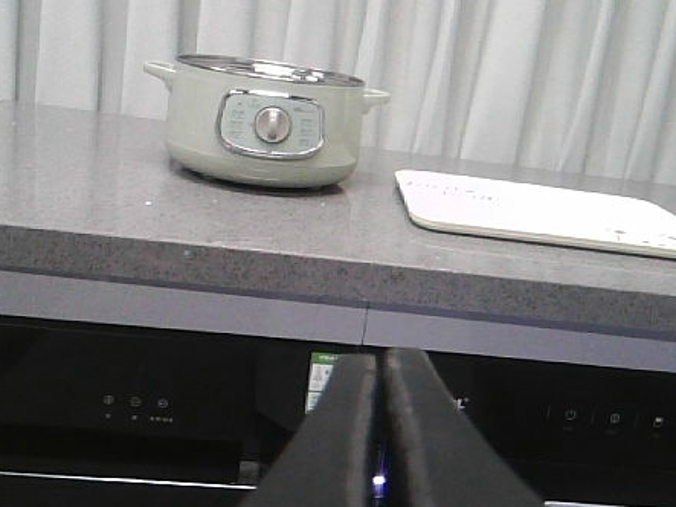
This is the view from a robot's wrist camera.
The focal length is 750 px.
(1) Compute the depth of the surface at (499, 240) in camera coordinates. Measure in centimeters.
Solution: 81.7 cm
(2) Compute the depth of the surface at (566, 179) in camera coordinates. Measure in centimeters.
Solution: 124.8 cm
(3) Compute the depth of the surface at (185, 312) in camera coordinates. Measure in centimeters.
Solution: 70.9 cm
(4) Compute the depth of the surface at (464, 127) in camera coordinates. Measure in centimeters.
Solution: 130.8 cm
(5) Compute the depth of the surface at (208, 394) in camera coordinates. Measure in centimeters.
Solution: 73.8 cm
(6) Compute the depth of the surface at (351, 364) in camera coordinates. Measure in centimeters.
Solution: 11.2 cm
